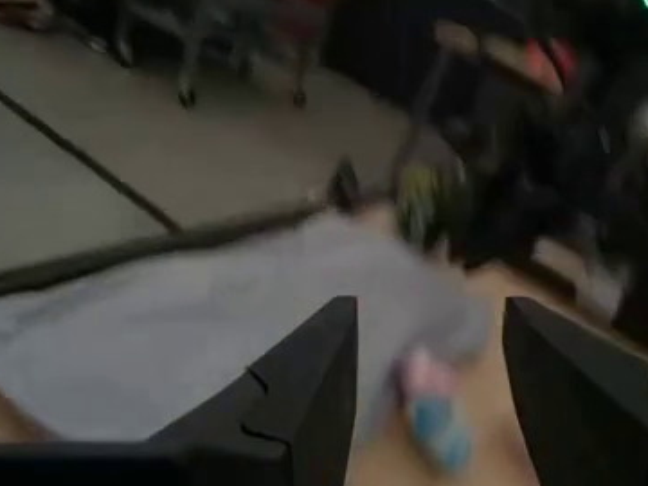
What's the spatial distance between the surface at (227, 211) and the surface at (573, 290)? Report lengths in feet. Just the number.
6.7
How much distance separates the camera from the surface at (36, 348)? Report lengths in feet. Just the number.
1.3
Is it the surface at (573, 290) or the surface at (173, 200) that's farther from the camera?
surface at (173, 200)
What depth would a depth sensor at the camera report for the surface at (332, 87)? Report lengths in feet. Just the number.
16.8
